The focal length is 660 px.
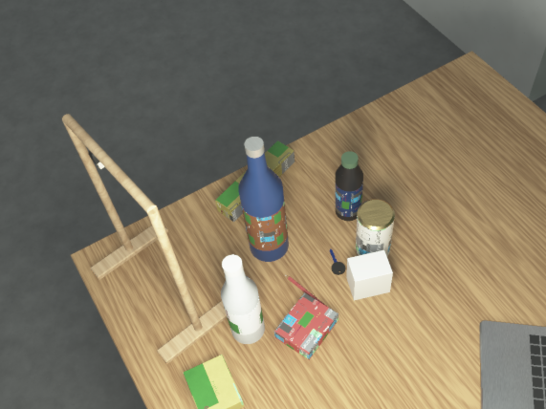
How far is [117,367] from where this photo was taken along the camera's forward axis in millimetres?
1953

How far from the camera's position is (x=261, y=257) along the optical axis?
1256 mm

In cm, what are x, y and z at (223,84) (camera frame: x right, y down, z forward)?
(-19.3, -46.7, 259.5)

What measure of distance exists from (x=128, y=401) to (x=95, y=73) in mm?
1377

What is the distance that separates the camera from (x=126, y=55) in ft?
8.96

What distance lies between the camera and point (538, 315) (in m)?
1.16

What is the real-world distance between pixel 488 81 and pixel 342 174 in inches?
20.25

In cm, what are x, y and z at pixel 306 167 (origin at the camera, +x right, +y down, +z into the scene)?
(7.0, -7.7, 138.9)

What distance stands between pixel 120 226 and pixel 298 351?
1.295 feet

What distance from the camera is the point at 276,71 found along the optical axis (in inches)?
103.04

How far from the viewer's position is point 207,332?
1.19m

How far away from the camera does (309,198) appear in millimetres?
1343

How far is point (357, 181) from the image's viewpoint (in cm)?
120.9
